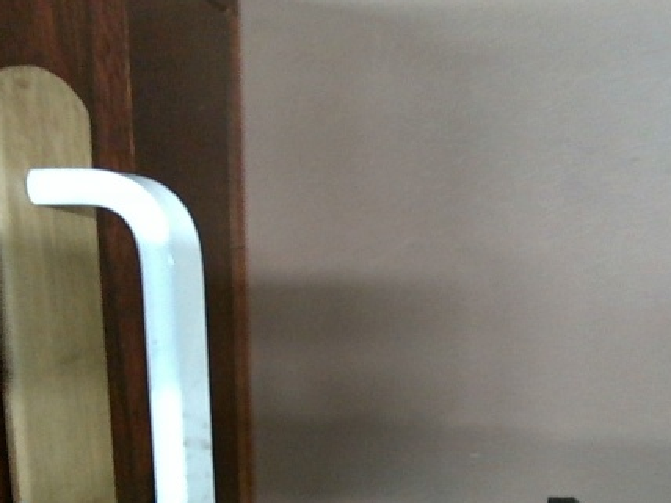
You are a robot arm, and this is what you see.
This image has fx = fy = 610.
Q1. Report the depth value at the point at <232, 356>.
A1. It's 28.2 cm away.

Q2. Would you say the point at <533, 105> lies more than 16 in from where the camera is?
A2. no

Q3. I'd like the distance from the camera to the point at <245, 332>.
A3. The depth is 29.0 cm.

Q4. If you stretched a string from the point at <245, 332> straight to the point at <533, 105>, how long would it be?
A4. Roughly 16.4 cm in a straight line.

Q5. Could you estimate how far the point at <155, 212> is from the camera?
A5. The camera is 13.1 cm from the point at <155, 212>.

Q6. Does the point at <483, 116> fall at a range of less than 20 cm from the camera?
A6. no

